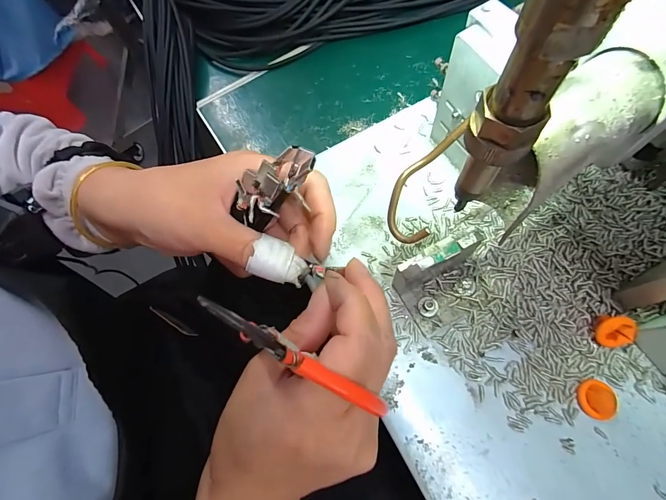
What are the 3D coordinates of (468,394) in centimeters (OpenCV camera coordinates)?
(7.8, 8.4, 20.1)

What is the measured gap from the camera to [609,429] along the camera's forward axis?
190mm

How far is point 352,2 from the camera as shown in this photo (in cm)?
31.4

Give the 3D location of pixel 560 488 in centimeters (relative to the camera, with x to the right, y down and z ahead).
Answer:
(12.0, 12.5, 18.3)

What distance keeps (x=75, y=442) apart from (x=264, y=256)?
0.14 m

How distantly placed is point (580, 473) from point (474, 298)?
103mm

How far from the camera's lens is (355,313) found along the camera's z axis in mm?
145

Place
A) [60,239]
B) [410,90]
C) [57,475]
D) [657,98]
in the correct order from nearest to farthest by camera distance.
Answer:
[657,98]
[57,475]
[60,239]
[410,90]

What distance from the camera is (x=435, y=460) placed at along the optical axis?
0.19 metres

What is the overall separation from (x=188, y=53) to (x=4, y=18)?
3.838 ft

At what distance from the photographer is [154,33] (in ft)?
1.07

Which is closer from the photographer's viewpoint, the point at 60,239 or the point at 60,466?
the point at 60,466

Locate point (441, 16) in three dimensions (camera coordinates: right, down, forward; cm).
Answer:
(10.0, -21.6, 32.2)

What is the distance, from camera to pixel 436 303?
8.58 inches

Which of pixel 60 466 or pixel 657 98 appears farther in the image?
pixel 60 466

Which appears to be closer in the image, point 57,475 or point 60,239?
point 57,475

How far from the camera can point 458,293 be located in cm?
21.8

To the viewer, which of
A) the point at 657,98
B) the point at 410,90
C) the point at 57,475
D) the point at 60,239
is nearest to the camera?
the point at 657,98

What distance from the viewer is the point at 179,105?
0.32m

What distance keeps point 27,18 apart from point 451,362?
1481 millimetres

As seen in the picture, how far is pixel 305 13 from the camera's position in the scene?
31.4cm

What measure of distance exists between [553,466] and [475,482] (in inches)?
1.67

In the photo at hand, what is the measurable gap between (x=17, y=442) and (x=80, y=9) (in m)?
0.42
